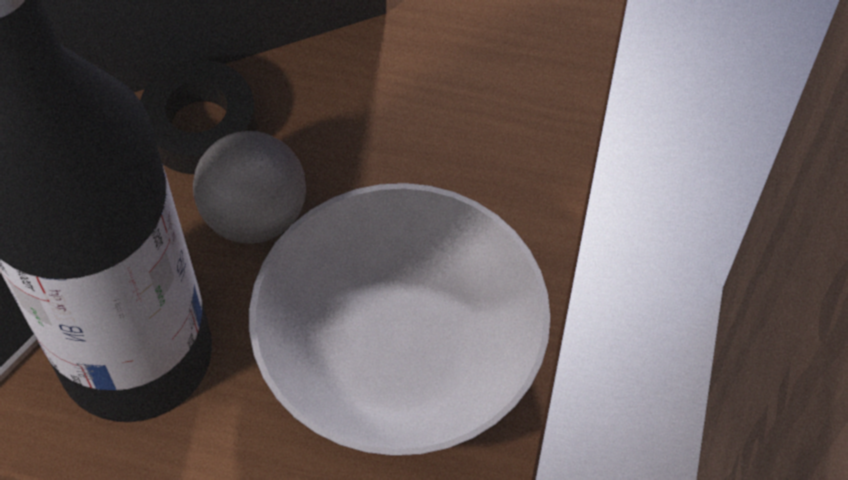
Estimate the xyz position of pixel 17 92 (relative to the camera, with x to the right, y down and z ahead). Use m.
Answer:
(-0.137, -0.050, 0.500)

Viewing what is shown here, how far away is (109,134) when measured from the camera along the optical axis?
1.755 feet

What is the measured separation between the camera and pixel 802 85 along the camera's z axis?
5.684 feet

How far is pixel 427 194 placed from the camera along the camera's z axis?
0.734m

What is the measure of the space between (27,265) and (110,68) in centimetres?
22.7

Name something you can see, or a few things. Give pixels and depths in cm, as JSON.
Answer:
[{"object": "bowl", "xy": [399, 319], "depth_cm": 72.6}]

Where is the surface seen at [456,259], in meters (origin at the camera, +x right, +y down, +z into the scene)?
(0.016, 0.010, 0.738)

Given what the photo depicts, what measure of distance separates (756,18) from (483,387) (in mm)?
1186

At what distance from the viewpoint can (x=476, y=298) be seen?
28.75 inches

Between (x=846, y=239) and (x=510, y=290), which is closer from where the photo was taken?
(x=510, y=290)

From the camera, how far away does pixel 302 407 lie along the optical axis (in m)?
0.685

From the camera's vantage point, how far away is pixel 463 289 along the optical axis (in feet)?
2.407

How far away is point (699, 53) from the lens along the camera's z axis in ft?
5.754

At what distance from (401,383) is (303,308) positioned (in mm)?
61

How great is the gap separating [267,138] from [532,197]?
142mm

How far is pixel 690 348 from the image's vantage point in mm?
1571

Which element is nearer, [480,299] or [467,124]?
[480,299]

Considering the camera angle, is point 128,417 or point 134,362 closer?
point 134,362
